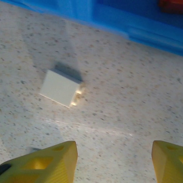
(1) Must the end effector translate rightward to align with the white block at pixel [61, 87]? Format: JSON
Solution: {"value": false}
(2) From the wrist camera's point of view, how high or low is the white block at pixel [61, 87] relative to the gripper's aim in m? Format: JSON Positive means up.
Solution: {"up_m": 0.003}
